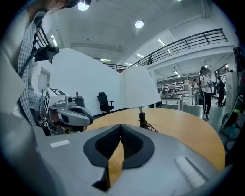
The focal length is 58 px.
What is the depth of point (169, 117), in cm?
39.7
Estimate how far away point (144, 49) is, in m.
4.244
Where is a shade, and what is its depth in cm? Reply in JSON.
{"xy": [139, 88], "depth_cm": 19.2}
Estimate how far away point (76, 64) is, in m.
1.867
